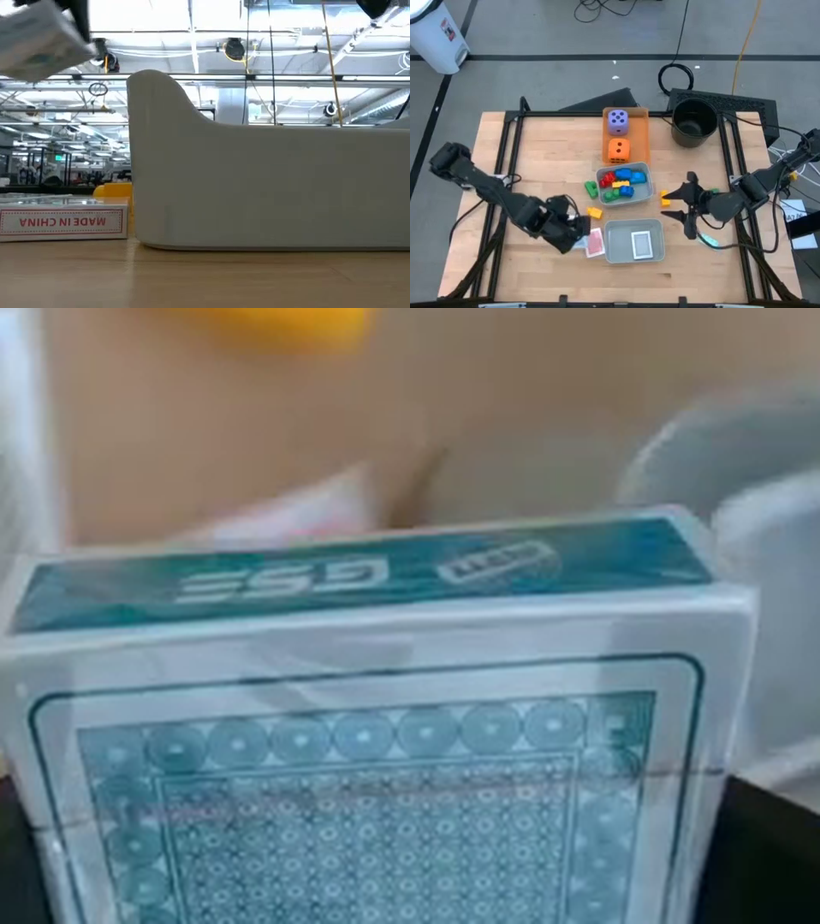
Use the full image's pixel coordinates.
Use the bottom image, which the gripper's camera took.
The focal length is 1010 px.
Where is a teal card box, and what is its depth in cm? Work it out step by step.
Pixel: (377, 869)
Endpoints: (48, 883), (704, 838)
Apparent size = sqrt((704 - 48)^2 + (883 - 838)^2) = 658 px
True size ≈ 6.0 cm
Distance from the camera = focal length * true size / apparent size = 1010 * 6.0 / 658 = 9.2 cm
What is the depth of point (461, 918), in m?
0.094
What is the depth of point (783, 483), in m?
0.281
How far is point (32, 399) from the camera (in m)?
0.198
